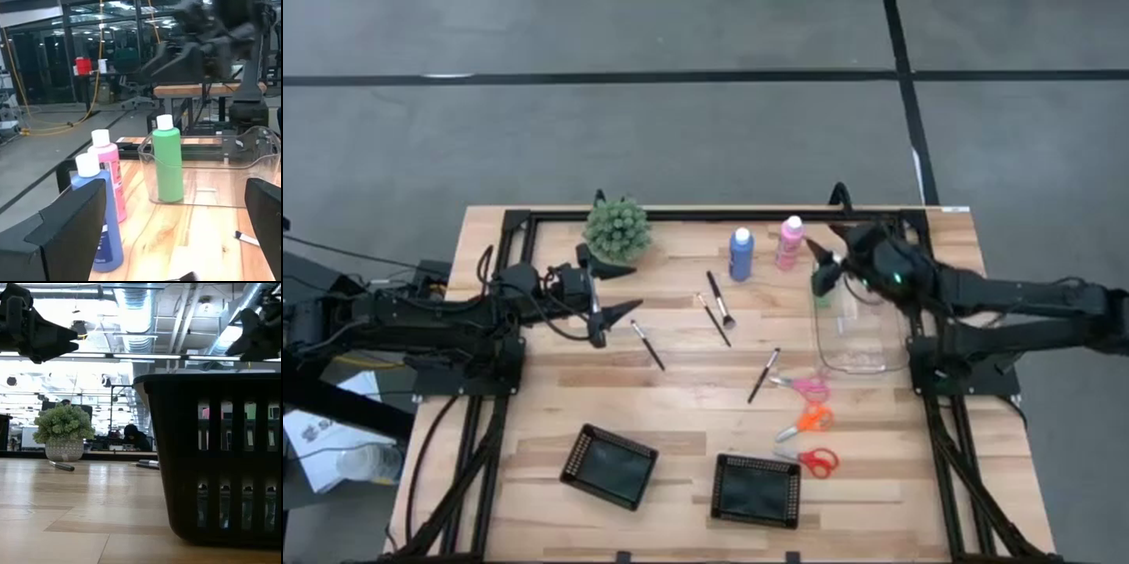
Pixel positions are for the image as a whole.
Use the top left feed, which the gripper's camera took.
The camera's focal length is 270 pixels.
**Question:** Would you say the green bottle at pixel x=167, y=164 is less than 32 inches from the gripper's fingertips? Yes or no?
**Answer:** Yes.

